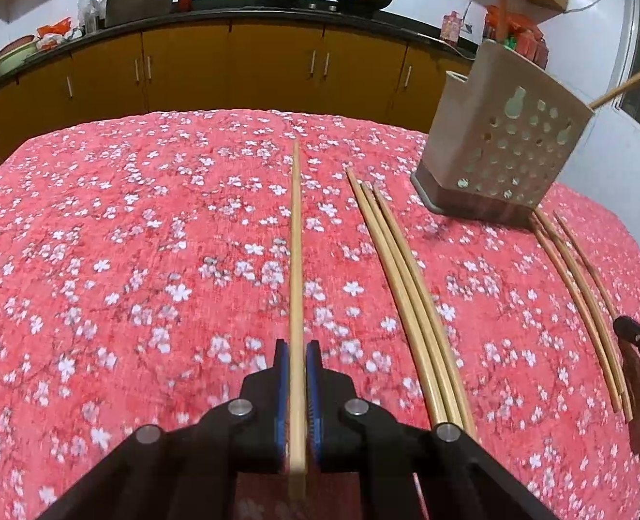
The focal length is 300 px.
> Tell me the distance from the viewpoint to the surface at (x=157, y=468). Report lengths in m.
~0.048 metres.
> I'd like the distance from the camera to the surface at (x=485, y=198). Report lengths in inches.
~8.6 inches.
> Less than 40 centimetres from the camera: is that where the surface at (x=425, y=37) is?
No.
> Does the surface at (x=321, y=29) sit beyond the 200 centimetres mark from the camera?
No.
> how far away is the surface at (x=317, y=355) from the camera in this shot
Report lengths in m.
~0.104 metres.
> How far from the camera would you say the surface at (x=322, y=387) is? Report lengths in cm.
~8.7 centimetres.
